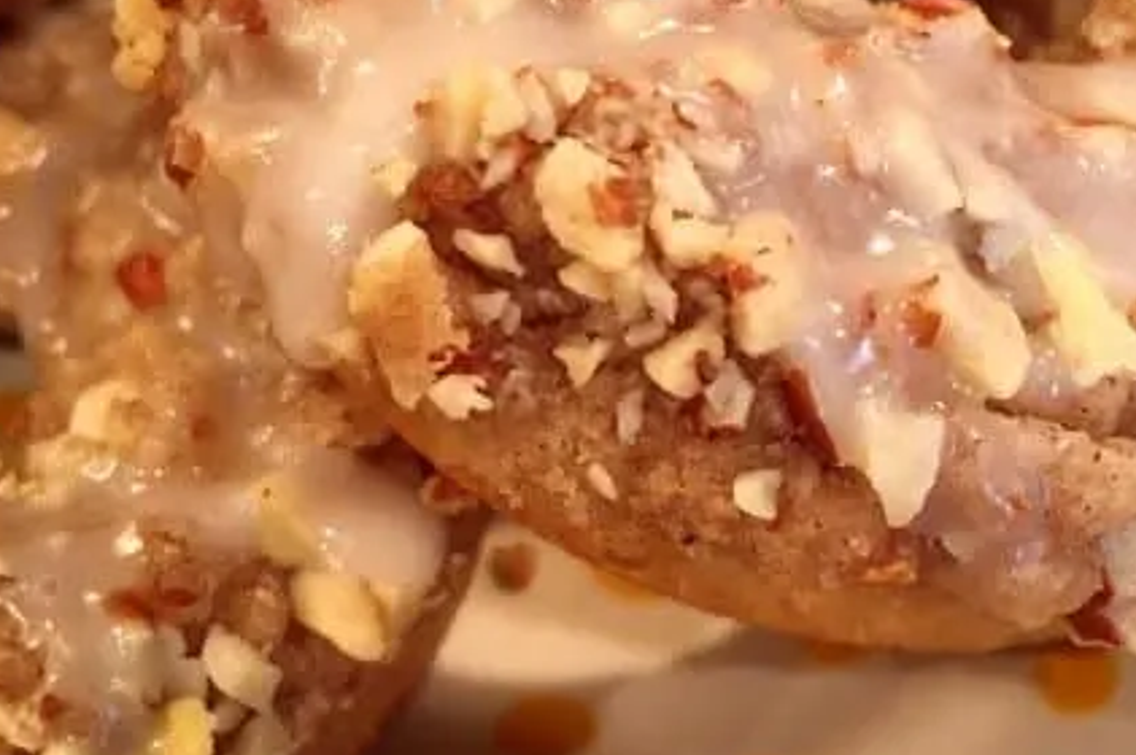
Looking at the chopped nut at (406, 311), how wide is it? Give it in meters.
0.006 m.
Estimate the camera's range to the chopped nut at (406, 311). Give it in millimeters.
219 mm.
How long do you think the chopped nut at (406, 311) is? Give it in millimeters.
10 mm.
